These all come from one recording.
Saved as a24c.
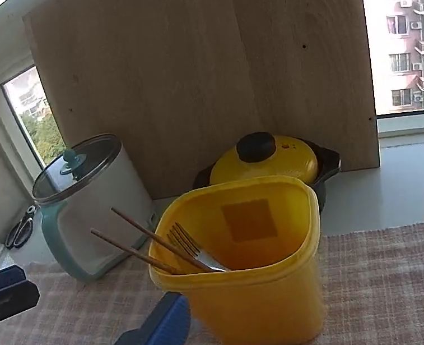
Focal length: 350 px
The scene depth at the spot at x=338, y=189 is 19.5 inches.
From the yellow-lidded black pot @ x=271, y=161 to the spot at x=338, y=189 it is 5.6 inches.
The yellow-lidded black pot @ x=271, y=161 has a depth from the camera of 16.6 inches.
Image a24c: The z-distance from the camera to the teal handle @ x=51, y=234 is 17.1 inches.
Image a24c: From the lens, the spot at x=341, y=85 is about 18.0 inches away.
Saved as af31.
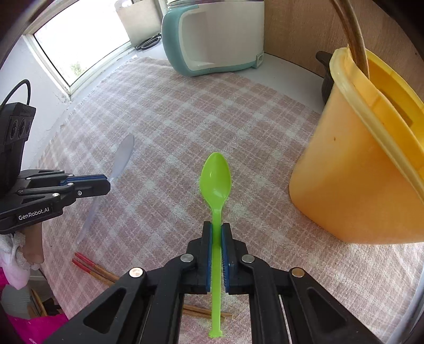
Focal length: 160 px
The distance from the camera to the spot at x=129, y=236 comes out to 6.4 inches.
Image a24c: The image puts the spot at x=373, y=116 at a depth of 18.3 inches.
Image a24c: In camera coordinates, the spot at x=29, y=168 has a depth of 31.7 inches.
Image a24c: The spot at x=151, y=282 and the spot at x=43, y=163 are 21.5 inches apart.
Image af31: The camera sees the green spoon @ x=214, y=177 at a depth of 5.2 inches.
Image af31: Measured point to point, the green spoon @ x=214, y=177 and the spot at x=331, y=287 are 7.1 inches apart.
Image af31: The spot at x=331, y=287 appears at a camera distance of 4.6 inches.
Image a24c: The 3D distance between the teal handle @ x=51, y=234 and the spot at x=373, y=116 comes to 19.3 inches.
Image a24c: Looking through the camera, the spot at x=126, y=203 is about 20.1 inches away.
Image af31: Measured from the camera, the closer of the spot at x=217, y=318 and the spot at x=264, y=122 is the spot at x=217, y=318.
